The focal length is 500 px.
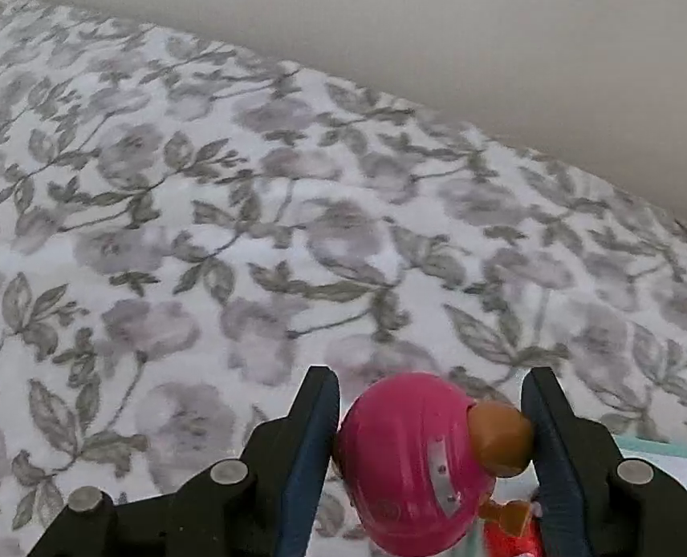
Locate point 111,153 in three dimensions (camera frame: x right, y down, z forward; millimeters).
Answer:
(-212, -107, 400)

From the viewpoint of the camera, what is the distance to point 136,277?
1.090 ft

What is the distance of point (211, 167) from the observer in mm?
403

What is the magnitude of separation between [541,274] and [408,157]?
160mm

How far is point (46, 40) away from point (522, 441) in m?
0.68

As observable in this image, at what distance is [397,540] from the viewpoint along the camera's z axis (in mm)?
94

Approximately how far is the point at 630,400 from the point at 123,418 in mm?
352

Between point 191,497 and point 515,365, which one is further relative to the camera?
point 515,365

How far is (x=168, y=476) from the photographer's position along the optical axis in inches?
10.28

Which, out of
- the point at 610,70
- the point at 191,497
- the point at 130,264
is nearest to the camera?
the point at 191,497

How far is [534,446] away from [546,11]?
434 mm

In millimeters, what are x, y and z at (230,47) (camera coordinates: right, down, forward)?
(-137, -260, 512)

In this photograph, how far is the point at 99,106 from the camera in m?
0.43

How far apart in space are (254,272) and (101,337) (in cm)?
11.9

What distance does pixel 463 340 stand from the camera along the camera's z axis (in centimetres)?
33.4

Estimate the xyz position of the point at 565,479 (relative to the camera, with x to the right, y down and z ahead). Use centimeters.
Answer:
(3.8, 3.6, 7.5)

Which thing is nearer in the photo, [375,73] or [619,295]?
[619,295]

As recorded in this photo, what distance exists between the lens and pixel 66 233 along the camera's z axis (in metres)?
0.34

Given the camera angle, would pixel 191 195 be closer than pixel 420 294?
No

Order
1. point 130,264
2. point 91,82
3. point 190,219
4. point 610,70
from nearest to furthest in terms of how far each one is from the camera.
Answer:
point 130,264
point 190,219
point 610,70
point 91,82

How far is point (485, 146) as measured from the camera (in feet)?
1.51

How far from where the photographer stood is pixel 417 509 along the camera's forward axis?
87mm

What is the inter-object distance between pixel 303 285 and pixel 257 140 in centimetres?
15.9
